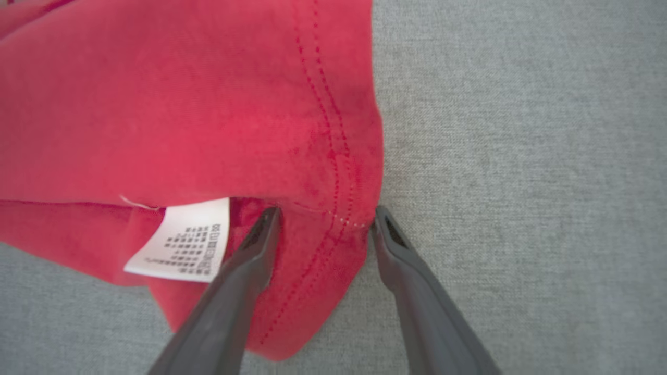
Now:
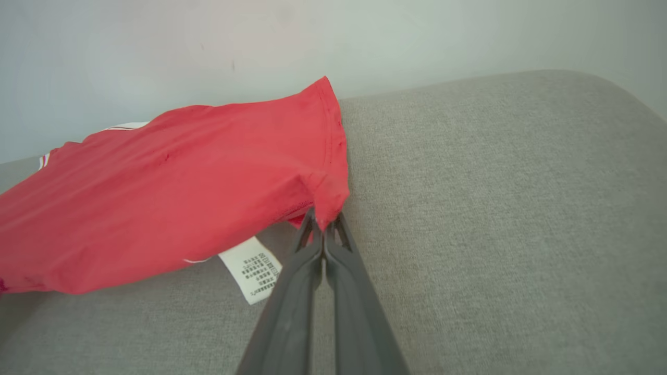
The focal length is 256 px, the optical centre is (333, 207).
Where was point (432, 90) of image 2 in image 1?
out of view
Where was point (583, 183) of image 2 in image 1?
out of view
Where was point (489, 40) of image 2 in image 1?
out of view
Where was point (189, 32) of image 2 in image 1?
out of view
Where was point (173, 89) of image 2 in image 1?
out of view
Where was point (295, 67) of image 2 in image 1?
out of view
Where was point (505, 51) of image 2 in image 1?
out of view
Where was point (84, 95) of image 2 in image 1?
out of view
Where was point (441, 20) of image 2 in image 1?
out of view
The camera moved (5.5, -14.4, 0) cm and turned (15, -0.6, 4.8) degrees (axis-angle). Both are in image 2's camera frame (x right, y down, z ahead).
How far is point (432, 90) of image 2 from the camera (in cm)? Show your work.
Same point in image 1: out of view, so can't triangulate
Depth ≈ 28.2 cm
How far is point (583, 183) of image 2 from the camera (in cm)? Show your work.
Same point in image 1: out of view, so can't triangulate
Depth ≈ 18.2 cm
